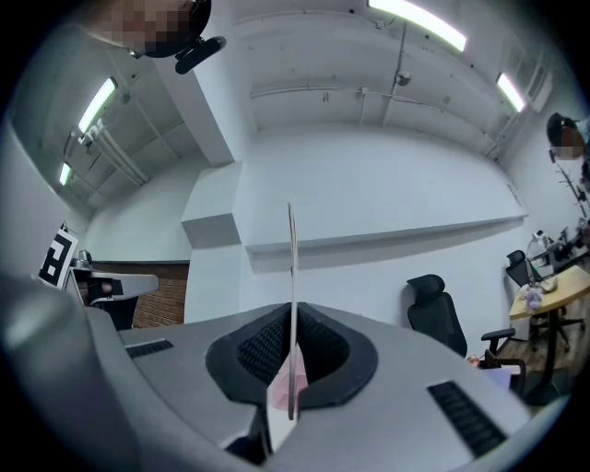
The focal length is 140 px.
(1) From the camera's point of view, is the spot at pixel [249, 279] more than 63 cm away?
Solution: yes
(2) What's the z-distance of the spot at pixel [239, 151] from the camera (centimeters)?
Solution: about 107.6 cm
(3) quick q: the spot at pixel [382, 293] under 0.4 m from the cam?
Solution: no
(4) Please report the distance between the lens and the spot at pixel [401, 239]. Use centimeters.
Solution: about 95.0 cm
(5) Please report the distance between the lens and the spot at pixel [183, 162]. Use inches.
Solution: about 60.4 in
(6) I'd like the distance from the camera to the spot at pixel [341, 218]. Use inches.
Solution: about 35.5 in
